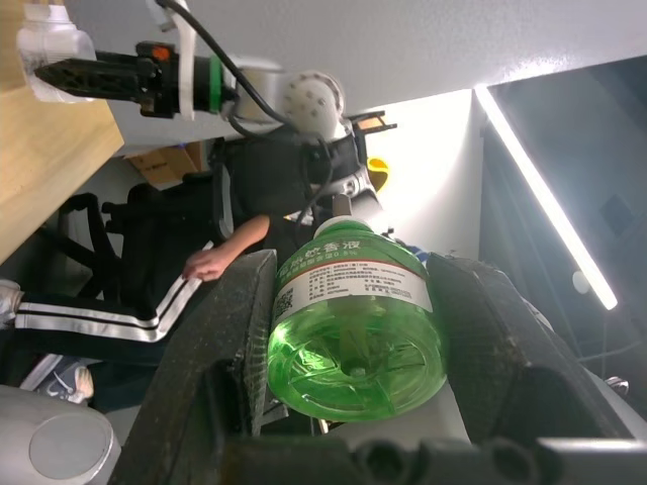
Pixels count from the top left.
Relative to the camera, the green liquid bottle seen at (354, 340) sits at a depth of 8.4cm.
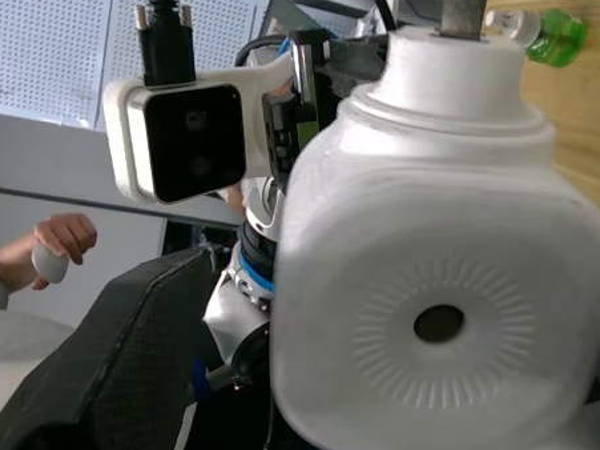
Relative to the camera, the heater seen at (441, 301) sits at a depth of 7.9cm.
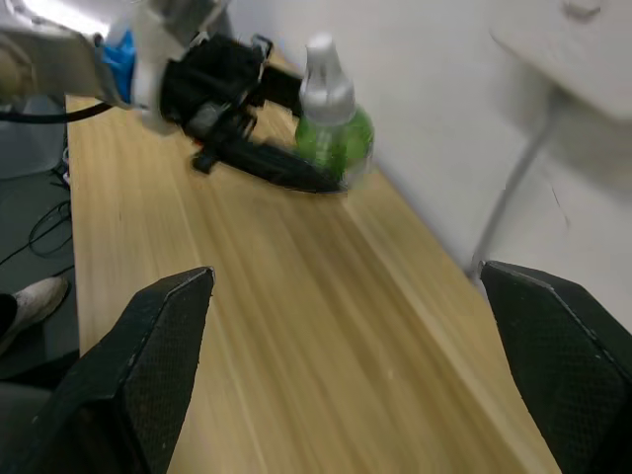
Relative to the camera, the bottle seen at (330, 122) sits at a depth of 20.9cm.
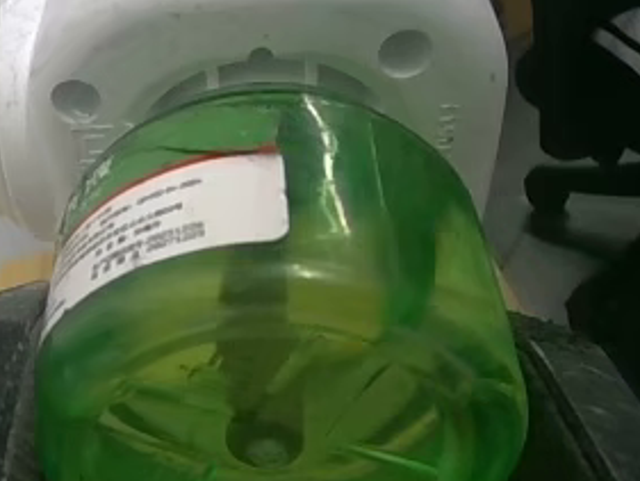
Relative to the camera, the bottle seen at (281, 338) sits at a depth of 6.6cm.
